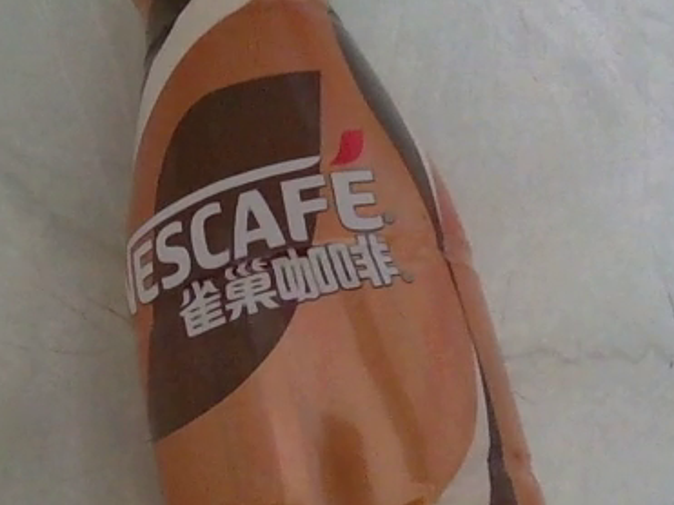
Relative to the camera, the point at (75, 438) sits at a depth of 12.6 centimetres.
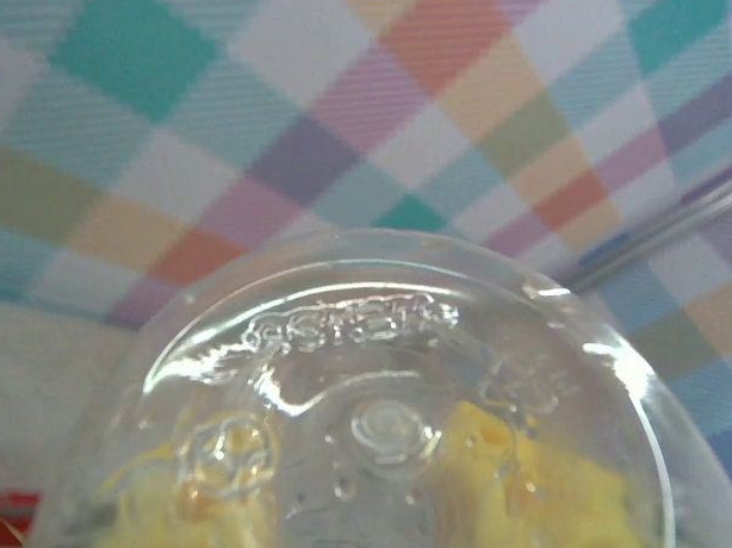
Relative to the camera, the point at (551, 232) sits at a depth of 70.8 centimetres.
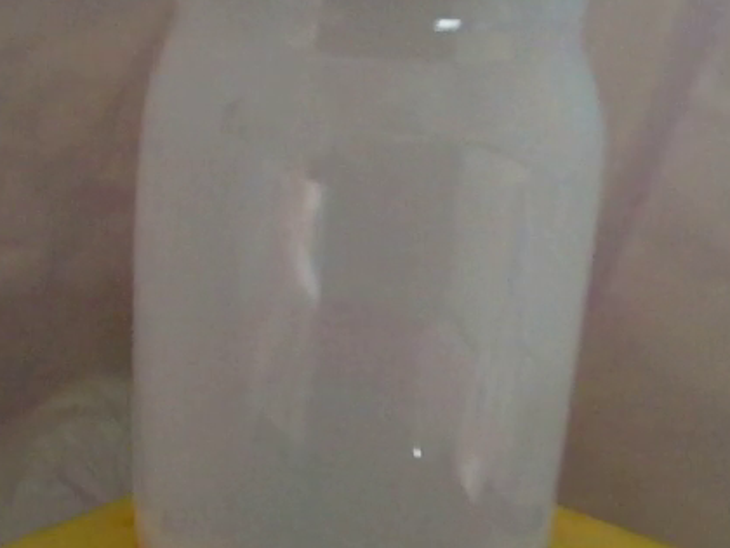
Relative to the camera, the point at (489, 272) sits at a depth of 5.9 centimetres.
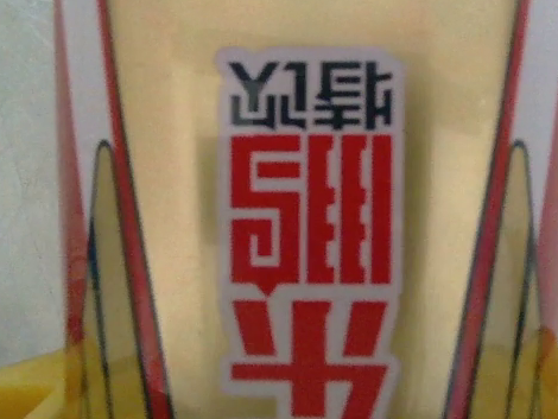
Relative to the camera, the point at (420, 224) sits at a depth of 5.5 centimetres.
